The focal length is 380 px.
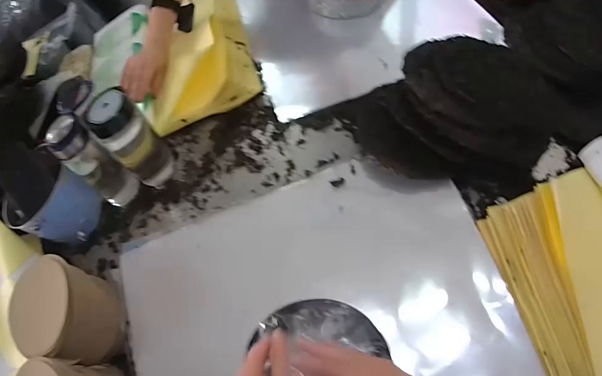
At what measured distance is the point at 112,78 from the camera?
2.276 ft

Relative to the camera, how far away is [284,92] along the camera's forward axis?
1333 millimetres

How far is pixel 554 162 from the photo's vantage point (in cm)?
51.5

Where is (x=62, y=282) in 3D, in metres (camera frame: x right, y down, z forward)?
(-0.325, 0.118, 0.425)

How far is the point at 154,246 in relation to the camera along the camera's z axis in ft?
1.882

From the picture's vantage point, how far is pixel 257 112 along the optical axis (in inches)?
26.10

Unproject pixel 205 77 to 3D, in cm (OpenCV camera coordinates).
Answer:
(-17.1, -20.0, 64.2)

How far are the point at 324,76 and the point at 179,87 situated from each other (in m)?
0.696

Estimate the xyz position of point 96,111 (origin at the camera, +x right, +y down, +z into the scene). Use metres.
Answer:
(-0.295, -0.116, 0.482)

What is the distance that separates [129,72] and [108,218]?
0.949 ft

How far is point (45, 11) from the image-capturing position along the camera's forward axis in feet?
3.176

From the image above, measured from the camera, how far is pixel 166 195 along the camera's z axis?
0.611 meters

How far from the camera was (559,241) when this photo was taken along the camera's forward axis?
1.275ft

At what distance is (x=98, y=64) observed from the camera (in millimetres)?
779

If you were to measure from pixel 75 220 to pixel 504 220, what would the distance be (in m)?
0.672
